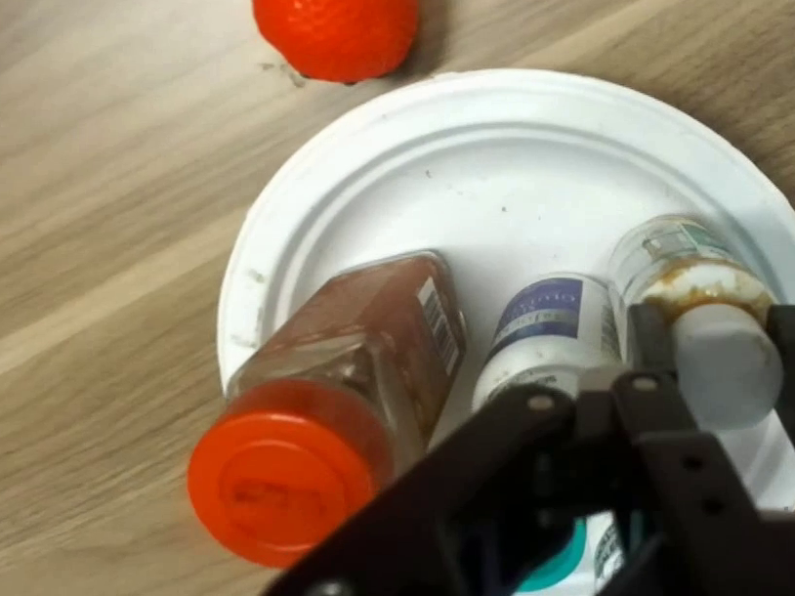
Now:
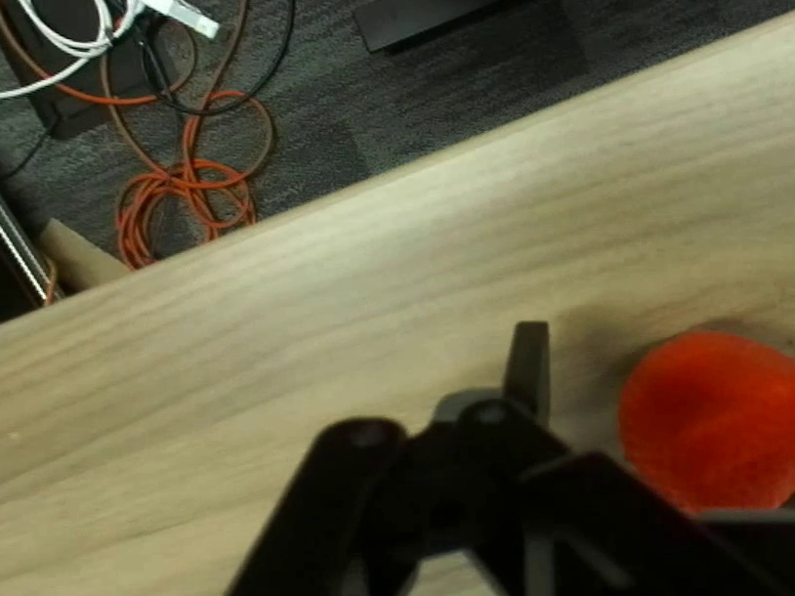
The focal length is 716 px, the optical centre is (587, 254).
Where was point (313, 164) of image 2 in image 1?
hidden
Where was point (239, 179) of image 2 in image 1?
hidden
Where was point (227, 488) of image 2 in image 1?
[15, 134]
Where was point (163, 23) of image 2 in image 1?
out of view
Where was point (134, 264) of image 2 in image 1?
hidden
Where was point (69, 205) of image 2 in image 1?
hidden
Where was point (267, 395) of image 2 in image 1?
[20, 51]
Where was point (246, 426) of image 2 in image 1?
[13, 80]
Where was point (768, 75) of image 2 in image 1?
out of view
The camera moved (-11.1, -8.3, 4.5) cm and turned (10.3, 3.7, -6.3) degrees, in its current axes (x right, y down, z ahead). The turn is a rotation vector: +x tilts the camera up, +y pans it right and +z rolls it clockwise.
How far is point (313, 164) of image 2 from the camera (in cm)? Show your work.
Match in image 1: hidden, so can't triangulate
Depth ≈ 124.2 cm
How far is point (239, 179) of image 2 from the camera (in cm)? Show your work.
Match in image 1: hidden, so can't triangulate
Depth ≈ 124.1 cm
